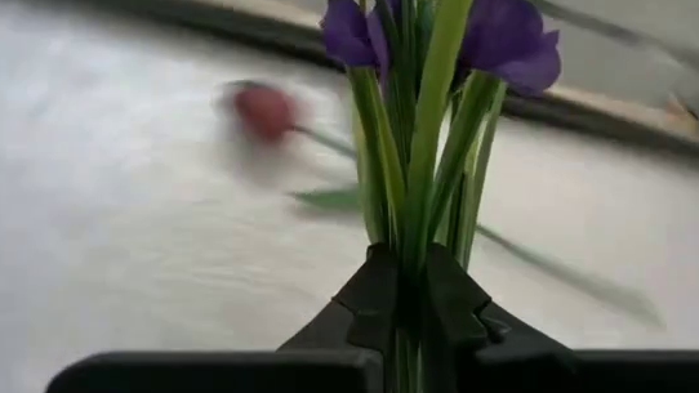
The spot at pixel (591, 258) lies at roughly 29.8 centimetres from the camera.
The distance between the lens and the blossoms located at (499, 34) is 9.4 centimetres.
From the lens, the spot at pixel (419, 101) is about 9.5 centimetres away.
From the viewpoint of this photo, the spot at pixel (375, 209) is 11.1 centimetres away.
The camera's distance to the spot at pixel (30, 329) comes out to 20.7 centimetres.
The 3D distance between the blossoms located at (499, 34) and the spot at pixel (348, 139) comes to 18.4 centimetres.
